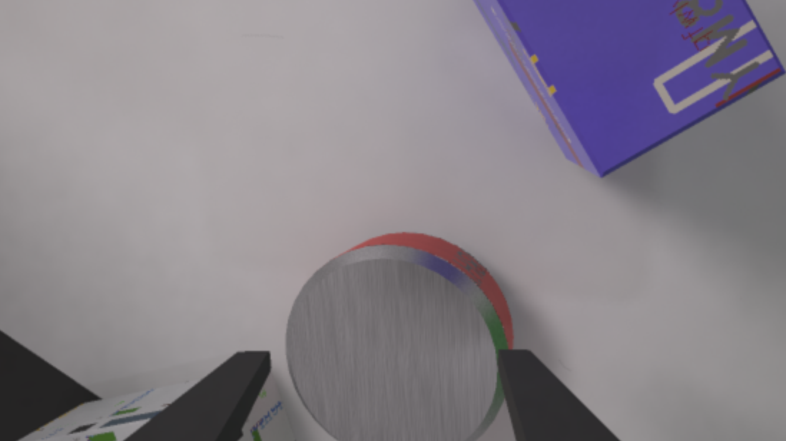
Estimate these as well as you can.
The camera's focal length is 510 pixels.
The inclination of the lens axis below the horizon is 72°.
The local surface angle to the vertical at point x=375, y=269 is 90°.
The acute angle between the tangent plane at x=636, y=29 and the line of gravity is 90°.
